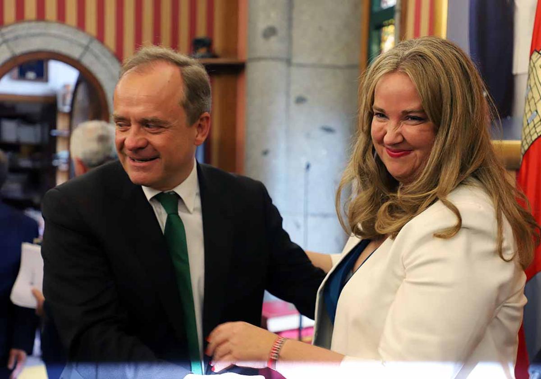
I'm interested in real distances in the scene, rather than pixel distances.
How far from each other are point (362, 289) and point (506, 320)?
301 millimetres

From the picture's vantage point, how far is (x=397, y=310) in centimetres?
128

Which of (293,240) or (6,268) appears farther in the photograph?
(293,240)

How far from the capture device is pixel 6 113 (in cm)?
902

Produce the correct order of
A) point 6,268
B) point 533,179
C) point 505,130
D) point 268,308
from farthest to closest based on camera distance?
point 268,308, point 6,268, point 505,130, point 533,179

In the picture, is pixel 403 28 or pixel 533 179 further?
pixel 403 28

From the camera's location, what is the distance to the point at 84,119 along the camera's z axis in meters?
6.61

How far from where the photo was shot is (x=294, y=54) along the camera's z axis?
5180 millimetres

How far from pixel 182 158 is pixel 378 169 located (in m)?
0.51

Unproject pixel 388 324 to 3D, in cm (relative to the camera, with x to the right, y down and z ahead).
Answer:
(24, 27, 130)

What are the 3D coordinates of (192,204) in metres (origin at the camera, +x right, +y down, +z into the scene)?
(-0.21, 0.04, 1.76)

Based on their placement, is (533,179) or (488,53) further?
(488,53)

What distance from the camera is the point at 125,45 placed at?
580 centimetres

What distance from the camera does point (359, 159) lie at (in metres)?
1.66

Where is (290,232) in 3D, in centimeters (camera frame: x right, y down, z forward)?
(16, 35, 520)

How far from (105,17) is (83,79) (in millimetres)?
673

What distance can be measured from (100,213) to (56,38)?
4485mm

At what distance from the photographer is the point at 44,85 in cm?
905

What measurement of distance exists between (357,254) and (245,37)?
14.4 ft

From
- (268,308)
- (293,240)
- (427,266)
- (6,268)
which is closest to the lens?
(427,266)

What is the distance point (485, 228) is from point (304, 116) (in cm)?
399

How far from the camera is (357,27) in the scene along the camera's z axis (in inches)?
207

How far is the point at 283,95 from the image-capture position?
16.9 ft
